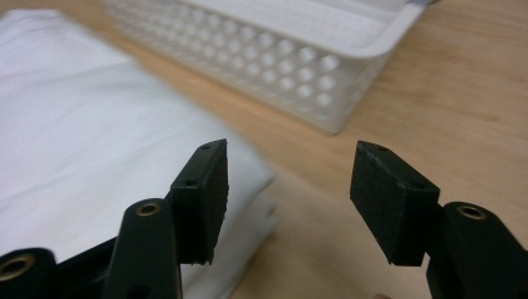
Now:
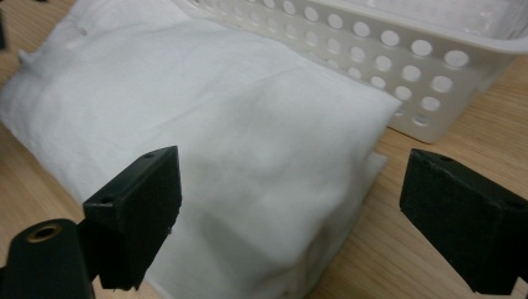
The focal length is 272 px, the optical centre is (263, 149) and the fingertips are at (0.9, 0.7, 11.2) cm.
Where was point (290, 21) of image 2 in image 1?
[218, 31]
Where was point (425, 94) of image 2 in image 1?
[320, 90]
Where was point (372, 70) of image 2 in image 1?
[281, 72]
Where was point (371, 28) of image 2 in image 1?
[274, 38]
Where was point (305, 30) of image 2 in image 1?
[229, 38]
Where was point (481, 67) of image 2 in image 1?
[347, 68]
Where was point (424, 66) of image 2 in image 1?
[312, 68]
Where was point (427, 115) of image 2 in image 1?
[327, 108]
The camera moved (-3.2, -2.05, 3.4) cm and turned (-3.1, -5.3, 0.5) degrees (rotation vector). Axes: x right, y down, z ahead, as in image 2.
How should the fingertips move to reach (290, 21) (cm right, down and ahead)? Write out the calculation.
In image 1: (218, 31)
Lens distortion: small
Corrected for the turn = (218, 31) rotated by (3.1, 5.3, -0.5) degrees = (242, 15)
Disparity in x = 242 - 290 = -48 px
Pixels from centre = 242 - 263 = -21 px
Depth = (focal length · move right - pixels from centre · move ahead) / disparity = (272 · (-3.2) - (-21) · 3.4) / (-48) = (-870.4 - (-71.4)) / (-48) = -799 / (-48) = 16.6 cm
Right of the camera = (x - centre x) · depth / focal length = (290 - 263) · 16.6 / 272 = 1.6 cm
Down from the camera = (y - centre y) · depth / focal length = (21 - 149) · 16.6 / 272 = -7.8 cm
Offset = (right, down, depth) - fingertips = (1.6, -7.8, 16.6) - (0.9, 0.7, 11.2) = (0.7, -8.5, 5.4) cm
Is that point where the fingertips would close? no
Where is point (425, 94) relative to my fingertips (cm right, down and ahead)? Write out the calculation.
In image 1: (320, 90)
Lens distortion: small
Corrected for the turn = (320, 90) rotated by (3.1, 5.3, -0.5) degrees = (347, 72)
Disparity in x = 347 - 425 = -78 px
Pixels from centre = 347 - 263 = 84 px
Depth = (focal length · move right - pixels from centre · move ahead) / disparity = (272 · (-3.2) - 84 · 3.4) / (-78) = (-870.4 - 285.6) / (-78) = -1156 / (-78) = 14.8 cm
Right of the camera ≈ 8.9 cm
Down from the camera ≈ -3.1 cm
Offset = (right, down, depth) - fingertips = (8.9, -3.1, 14.8) - (0.9, 0.7, 11.2) = (8.0, -3.8, 3.6) cm
Is that point where the fingertips would close? no
